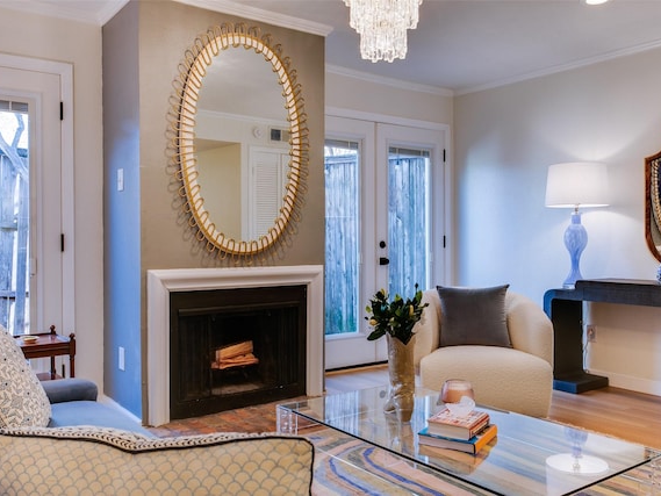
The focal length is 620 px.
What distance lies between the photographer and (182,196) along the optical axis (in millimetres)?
3521

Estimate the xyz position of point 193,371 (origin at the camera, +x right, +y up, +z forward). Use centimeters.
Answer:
(-80, -72, 363)

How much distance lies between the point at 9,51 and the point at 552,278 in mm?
4097

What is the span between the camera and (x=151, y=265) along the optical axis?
341 cm

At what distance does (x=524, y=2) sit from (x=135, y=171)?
243 centimetres

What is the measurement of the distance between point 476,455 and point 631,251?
2.92 metres

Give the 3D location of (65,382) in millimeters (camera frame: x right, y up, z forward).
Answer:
(-1063, -541, 2474)

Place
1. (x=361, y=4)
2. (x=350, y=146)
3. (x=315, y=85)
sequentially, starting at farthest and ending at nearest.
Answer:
1. (x=350, y=146)
2. (x=315, y=85)
3. (x=361, y=4)

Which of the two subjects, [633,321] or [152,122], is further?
[633,321]

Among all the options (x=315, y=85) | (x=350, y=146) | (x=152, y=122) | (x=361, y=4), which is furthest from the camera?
(x=350, y=146)

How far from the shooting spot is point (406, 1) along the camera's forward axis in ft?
8.23

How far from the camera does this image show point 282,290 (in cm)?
395

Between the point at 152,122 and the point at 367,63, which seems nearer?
the point at 152,122

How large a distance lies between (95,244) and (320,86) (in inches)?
69.3

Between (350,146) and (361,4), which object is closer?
(361,4)

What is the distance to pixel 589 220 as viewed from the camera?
15.3 feet

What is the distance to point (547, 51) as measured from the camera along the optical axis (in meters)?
4.52

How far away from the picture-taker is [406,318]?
253cm

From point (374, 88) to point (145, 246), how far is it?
8.70 ft

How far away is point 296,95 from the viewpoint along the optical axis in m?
4.00

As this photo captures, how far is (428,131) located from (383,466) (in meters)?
3.49

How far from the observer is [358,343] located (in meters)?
5.17

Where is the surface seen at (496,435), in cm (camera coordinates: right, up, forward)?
(60, -68, 228)
